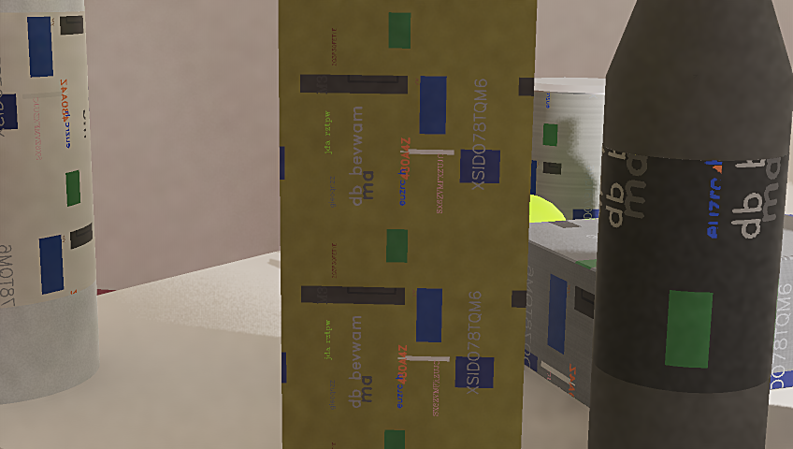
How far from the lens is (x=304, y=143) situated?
30.2 centimetres

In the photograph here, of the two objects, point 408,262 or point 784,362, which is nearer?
point 408,262

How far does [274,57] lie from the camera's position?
3877mm

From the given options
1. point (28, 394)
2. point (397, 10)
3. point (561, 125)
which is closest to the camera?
point (397, 10)

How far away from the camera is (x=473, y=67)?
0.971 ft

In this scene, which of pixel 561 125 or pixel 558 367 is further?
pixel 561 125

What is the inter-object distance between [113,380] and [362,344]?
0.207 metres

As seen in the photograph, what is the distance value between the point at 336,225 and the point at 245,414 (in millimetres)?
165

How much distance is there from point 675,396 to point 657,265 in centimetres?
4.3

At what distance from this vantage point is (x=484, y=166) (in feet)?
0.988

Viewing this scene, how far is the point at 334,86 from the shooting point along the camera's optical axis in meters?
0.298

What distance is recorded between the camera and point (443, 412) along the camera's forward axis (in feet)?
1.035

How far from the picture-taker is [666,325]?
35.9 centimetres

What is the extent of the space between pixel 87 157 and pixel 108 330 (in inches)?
4.45

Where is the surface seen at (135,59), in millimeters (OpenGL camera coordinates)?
(-919, 580, -3972)

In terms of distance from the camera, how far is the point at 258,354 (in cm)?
52.1

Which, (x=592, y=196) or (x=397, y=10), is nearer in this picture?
(x=397, y=10)

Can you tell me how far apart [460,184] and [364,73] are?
0.128 feet

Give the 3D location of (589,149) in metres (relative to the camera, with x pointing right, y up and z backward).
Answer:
(0.117, 0.046, -0.686)

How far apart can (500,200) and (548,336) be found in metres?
0.195

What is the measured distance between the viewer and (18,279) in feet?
1.470

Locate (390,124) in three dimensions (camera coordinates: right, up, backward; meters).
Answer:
(-0.002, 0.026, -0.300)

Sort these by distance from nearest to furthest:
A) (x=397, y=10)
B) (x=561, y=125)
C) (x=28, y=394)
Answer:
(x=397, y=10)
(x=28, y=394)
(x=561, y=125)
